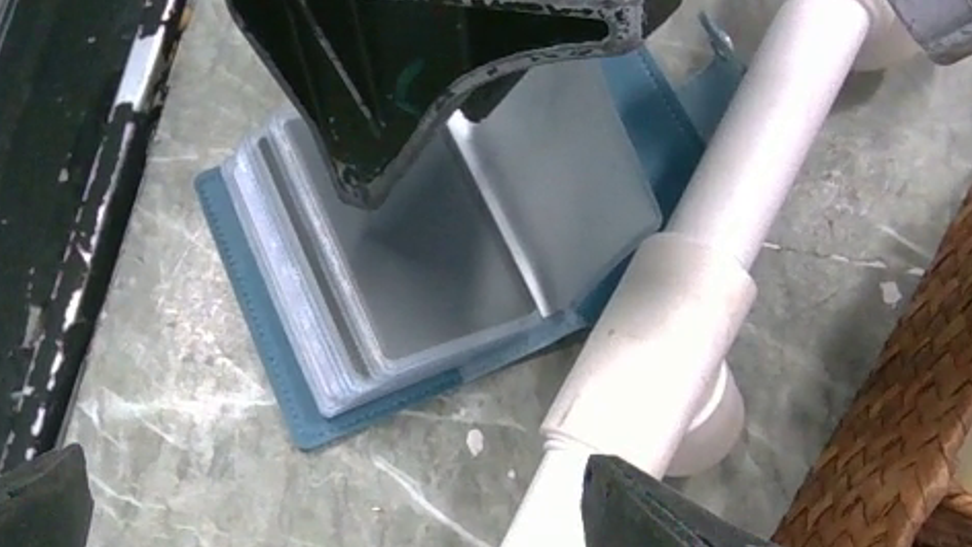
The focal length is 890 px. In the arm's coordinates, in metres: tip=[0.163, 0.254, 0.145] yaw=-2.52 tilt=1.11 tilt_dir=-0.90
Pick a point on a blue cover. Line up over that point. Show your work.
Blue cover: pixel (670, 114)
Where the gripper would land: (384, 526)
Offset right in the picture ≈ 0.095 m
Offset up in the picture ≈ 0.131 m
Picture right, in the arm's axes = (cos(yaw), sin(yaw)) = (cos(-2.52), sin(-2.52)) = (-0.813, -0.582)
Picture up, in the arm's axes = (-sin(yaw), cos(yaw)) = (0.582, -0.813)
Move = offset right × picture right + offset up × picture up = 0.095 × (-0.813, -0.582) + 0.131 × (0.582, -0.813) = (-0.001, -0.162) m
Target = tip + move = (0.163, 0.254) + (-0.001, -0.162) = (0.162, 0.092) m
Distance to move = √((-0.001)² + (-0.162)²) = 0.162 m
Lined up before the move (within 0.02 m)? 0.162 ≥ 0.02, so no
